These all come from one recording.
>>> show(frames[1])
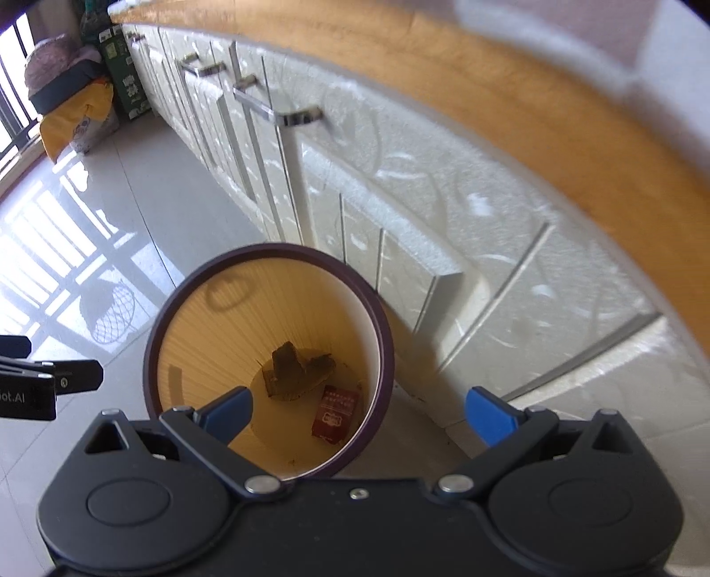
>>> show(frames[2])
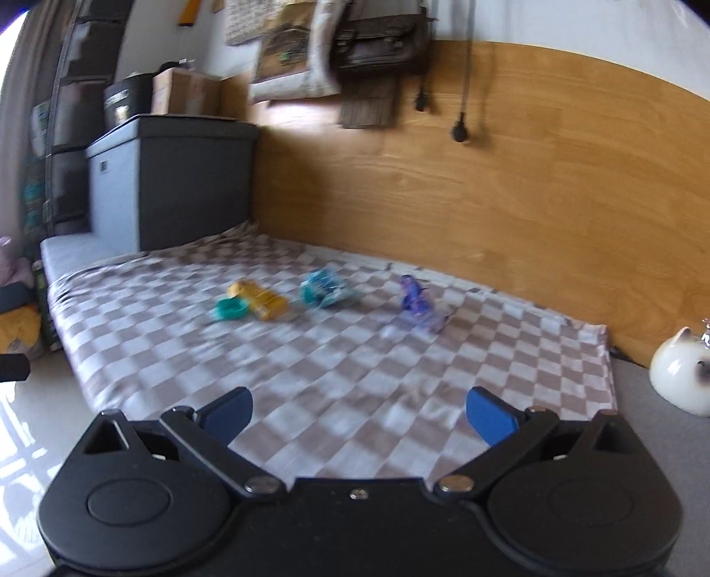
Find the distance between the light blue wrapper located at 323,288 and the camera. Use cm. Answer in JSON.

{"result_cm": 52.7}

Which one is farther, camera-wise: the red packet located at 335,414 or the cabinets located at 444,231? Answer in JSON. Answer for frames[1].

{"result": "red packet"}

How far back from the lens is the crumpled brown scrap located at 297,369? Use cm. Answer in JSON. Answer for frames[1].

{"result_cm": 48.2}

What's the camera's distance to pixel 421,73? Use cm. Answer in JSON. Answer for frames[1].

{"result_cm": 7.8}

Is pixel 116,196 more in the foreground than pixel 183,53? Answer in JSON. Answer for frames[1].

{"result": false}

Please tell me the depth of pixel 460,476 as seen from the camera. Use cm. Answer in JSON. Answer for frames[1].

{"result_cm": 5.8}

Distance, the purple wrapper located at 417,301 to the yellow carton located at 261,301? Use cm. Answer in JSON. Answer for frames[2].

{"result_cm": 23.3}

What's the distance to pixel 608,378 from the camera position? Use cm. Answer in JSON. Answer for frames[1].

{"result_cm": 13.0}

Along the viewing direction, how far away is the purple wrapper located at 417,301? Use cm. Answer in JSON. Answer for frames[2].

{"result_cm": 48.2}

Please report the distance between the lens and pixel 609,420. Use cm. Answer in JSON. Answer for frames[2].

{"result_cm": 7.0}

